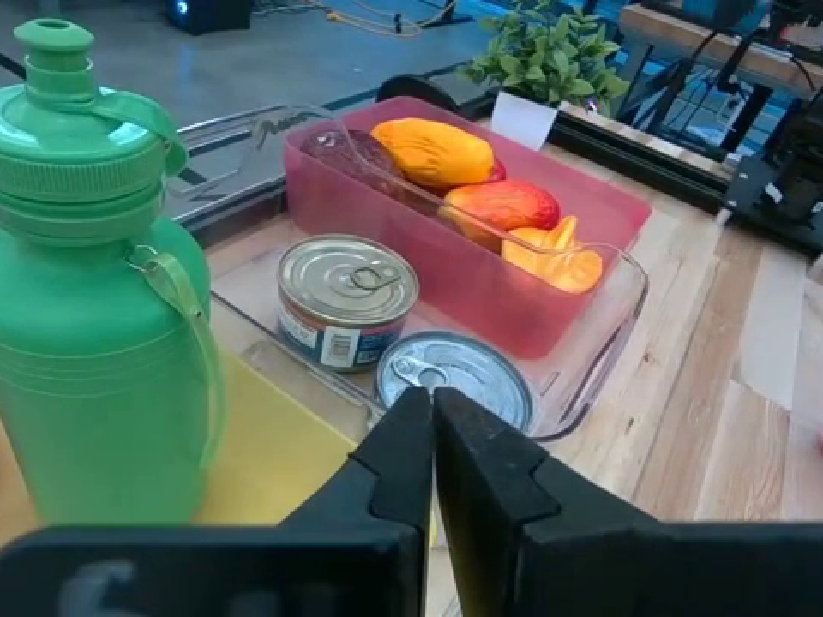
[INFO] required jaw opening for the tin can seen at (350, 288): 8.1 centimeters.
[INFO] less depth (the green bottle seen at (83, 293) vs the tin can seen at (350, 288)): The green bottle.
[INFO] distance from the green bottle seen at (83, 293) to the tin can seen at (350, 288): 19.2 centimeters.
